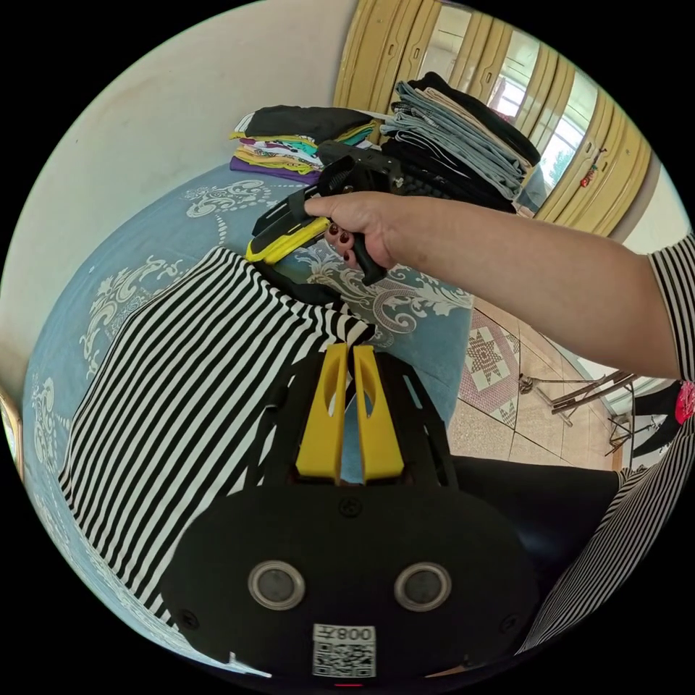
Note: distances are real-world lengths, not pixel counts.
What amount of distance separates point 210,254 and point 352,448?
0.39 m

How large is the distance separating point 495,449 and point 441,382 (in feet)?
3.16

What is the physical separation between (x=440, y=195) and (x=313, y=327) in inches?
20.62

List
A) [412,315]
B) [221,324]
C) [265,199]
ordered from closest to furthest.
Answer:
[221,324]
[412,315]
[265,199]

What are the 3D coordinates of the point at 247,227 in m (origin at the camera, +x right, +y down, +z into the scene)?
(-0.220, -0.269, 0.354)

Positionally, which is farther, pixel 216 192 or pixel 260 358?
pixel 216 192

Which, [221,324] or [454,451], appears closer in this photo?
[221,324]

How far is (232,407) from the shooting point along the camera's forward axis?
0.20 m

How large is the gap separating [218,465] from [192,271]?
0.31 m

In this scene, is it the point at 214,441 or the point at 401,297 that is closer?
the point at 214,441

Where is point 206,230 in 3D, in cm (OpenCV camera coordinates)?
(-32.4, -27.7, 34.1)

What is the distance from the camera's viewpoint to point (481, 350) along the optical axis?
3.540 ft

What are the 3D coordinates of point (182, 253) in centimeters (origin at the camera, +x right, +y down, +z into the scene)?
(-34.7, -20.8, 30.4)

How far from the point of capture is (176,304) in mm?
242

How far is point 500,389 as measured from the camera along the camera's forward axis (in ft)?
3.21

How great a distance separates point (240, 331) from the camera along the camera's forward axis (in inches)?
9.59

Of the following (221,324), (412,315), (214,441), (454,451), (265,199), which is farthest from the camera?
(454,451)

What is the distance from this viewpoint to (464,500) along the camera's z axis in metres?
0.05

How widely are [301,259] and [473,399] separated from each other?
102.3 cm

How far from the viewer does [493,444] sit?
838 millimetres

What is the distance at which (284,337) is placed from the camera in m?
0.24

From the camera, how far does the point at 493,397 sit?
948mm

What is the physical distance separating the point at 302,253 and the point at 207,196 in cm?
46.3
